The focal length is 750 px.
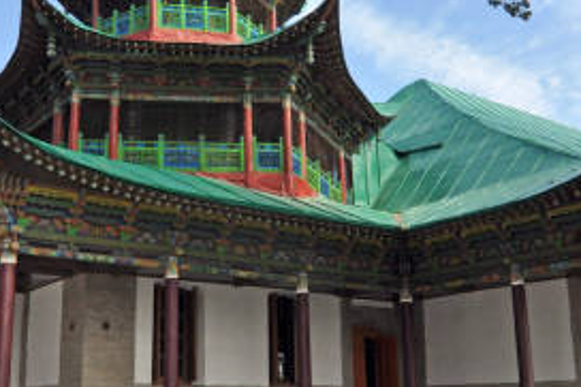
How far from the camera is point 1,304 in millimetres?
11015

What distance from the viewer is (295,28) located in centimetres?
1662

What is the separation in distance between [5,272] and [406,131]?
14.4 m

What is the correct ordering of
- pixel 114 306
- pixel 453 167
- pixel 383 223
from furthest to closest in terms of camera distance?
1. pixel 453 167
2. pixel 383 223
3. pixel 114 306

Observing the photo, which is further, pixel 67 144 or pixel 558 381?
pixel 67 144

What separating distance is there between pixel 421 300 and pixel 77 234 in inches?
328

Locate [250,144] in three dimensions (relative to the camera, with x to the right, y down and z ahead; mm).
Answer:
(-874, -1069, 16432)

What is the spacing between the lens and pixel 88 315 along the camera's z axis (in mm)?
12492

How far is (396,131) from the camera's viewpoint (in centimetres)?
2334

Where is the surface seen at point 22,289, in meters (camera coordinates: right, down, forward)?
(-5.20, 1.86, 14.38)

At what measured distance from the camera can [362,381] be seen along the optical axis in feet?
54.7

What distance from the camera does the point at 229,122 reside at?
1783cm

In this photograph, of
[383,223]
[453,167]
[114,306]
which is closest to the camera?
[114,306]

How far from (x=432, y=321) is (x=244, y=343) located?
4544 mm

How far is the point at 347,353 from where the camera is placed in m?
16.1

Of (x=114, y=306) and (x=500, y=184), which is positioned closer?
(x=114, y=306)

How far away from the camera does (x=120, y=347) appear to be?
41.7ft

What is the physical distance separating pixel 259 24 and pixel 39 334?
1065 cm

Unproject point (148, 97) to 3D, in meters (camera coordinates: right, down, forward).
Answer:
(-3.18, -2.14, 16.72)

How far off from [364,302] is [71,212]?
24.5 feet

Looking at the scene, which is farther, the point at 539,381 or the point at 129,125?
the point at 129,125

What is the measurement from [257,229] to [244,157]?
10.3 feet

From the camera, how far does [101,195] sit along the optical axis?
464 inches
